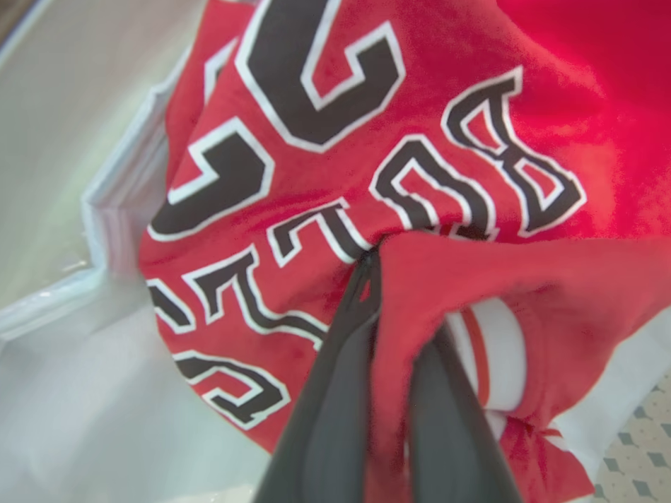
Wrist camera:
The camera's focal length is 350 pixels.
distance camera to pixel (150, 44) (centimetres) = 9.0
measured depth of pixel (131, 185) (centimetres) = 10.5
nearest pick (pixel (72, 58), pixel (131, 299)) = pixel (72, 58)
estimated 3D distance, pixel (131, 299) to pixel (604, 400) (centimetres) = 19.0
dist pixel (131, 185) to pixel (101, 265) (centimetres) = 2.5
camera depth of pixel (604, 400) (centimetres) = 13.7
pixel (101, 265) observed depth (centimetres) = 10.6
pixel (59, 379) camera range (centimetres) = 11.0
